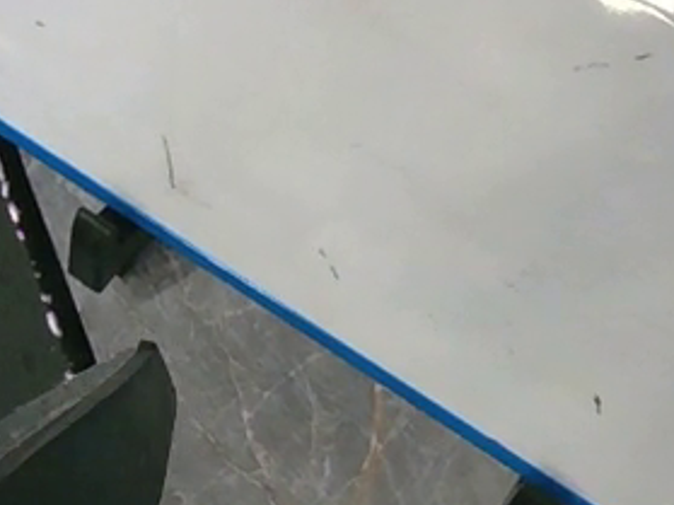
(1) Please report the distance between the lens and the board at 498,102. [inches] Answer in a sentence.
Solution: The estimated depth of the board at 498,102 from the camera is 8.9 in.
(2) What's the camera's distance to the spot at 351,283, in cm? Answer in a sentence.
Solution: Seen from the camera, the spot at 351,283 lies at a depth of 29.2 cm.
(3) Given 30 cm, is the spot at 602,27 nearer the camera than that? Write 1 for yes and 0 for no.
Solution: 1
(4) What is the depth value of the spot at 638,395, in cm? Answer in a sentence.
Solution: The distance from the camera to the spot at 638,395 is 25.0 cm.
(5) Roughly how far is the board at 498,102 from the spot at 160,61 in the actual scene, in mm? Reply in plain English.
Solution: Straight-line distance, the board at 498,102 to the spot at 160,61: 106 mm.
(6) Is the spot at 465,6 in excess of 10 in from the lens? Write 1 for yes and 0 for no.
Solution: 0
